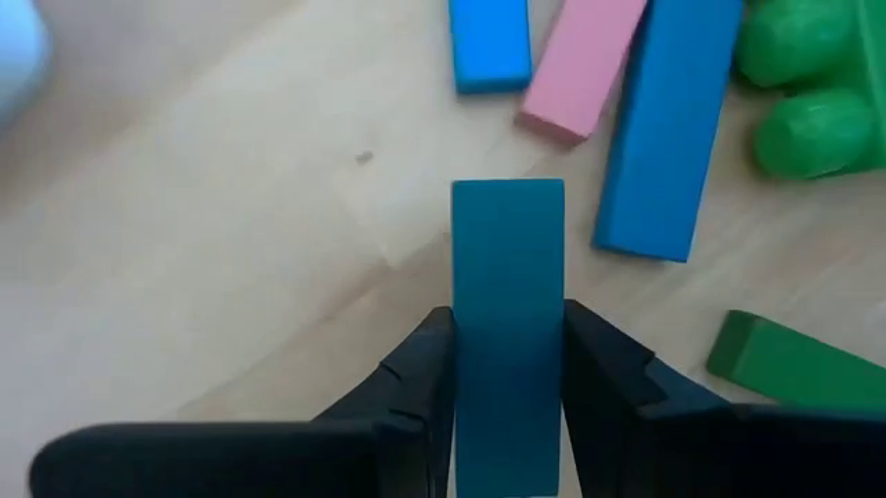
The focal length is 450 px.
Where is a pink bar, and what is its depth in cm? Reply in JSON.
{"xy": [589, 42], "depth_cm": 14.5}
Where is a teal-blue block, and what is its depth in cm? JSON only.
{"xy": [505, 209], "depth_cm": 9.6}
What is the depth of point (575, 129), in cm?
14.6
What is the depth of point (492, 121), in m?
0.16
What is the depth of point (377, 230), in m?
0.16
